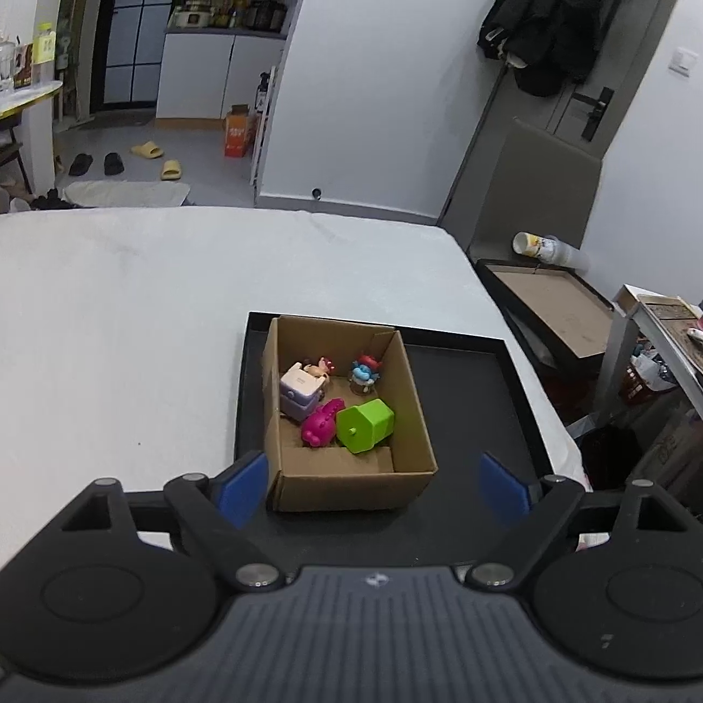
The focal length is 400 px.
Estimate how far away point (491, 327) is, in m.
0.744
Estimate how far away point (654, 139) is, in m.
0.816
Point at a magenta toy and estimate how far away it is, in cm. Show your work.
Position in the image: (320, 424)
Edge pixels: (313, 448), (327, 401)
Apparent span = √((327 - 313)² + (448 - 401)²) = 49 px
Physical span ≈ 5.9 cm
Distance from the camera = focal length · physical span / apparent span = 400 · 5.9 / 49 = 48.2 cm
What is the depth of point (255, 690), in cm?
3.5
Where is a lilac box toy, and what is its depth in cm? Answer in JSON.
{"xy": [301, 395], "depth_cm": 44.5}
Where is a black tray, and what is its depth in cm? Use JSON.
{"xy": [465, 389], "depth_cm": 60.7}
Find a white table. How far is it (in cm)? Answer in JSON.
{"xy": [109, 324], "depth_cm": 49.7}
